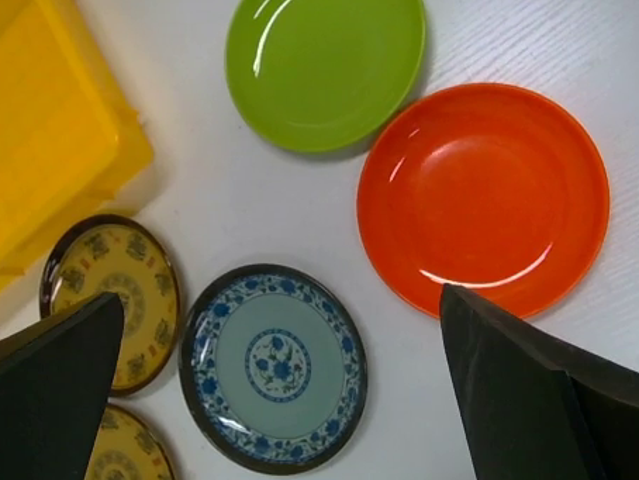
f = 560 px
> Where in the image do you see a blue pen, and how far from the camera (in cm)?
I can't see the blue pen here.
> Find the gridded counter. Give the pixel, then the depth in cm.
No gridded counter in view, so I can't say.
